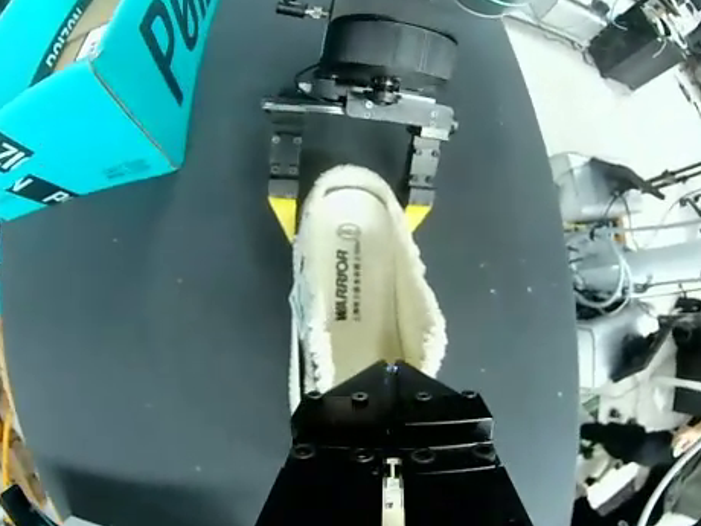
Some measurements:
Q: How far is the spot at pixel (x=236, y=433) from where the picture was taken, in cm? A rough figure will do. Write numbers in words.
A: twenty-three centimetres
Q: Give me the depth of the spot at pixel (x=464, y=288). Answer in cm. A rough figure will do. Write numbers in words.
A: twenty-seven centimetres
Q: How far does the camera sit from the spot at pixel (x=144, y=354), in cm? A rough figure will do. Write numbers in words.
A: twenty-three centimetres
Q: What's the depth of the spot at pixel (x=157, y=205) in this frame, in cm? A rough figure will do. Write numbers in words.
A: twenty-four centimetres
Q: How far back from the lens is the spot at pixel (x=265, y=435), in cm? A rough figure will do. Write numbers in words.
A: twenty-four centimetres
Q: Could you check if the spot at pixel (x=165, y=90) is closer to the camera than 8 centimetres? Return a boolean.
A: false
